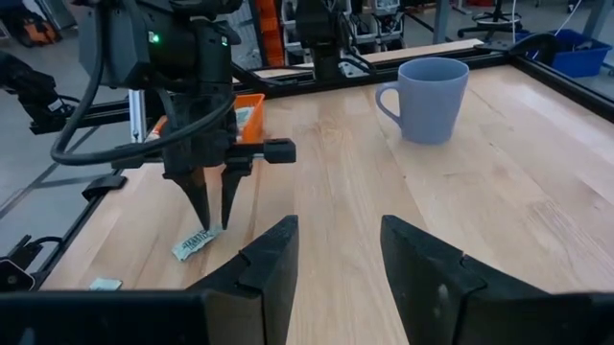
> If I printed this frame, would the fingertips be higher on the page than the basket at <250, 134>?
No.
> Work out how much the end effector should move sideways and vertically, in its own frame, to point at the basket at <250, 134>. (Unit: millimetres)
It's 98 millimetres left and 52 millimetres down in the gripper's frame.
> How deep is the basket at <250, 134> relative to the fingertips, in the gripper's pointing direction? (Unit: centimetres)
It's 36.2 centimetres.
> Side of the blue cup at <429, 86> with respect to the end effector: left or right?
Hmm, right.
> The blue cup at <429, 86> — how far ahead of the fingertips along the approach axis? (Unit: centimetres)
Close to 29.7 centimetres.
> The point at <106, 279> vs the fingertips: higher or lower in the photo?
In the photo, the point at <106, 279> appears lower than the fingertips.
